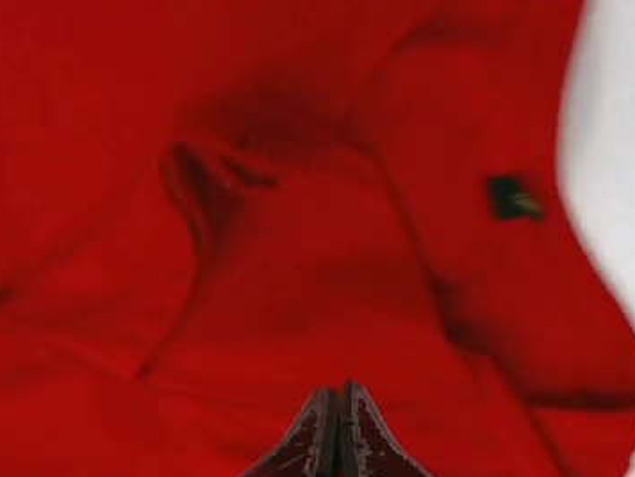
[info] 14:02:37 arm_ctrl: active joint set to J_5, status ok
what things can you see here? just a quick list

red cloth, small dark patch, white surface, gripper tip

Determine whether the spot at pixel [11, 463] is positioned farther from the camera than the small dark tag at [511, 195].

Yep.

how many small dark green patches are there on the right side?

there's just one.

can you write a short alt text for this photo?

a close, slightly blurry view of rumpled fabric with a gripper tip at the bottom edge.

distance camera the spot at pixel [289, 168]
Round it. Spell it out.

Twenty-four centimetres.

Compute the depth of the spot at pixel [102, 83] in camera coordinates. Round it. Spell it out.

Twenty-six centimetres.

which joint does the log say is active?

the log says the active joint is J_5.

